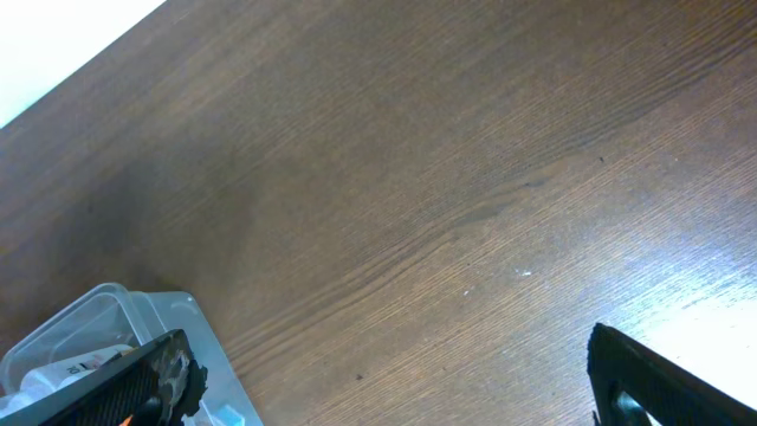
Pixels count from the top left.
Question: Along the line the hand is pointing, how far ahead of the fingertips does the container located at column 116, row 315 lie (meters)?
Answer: 0.187 meters from the fingertips.

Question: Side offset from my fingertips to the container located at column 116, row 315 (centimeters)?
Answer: 22.3 centimeters to the left or so.

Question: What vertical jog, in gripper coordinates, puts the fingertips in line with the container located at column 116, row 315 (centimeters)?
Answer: It's 14.5 centimeters down in the gripper's frame.

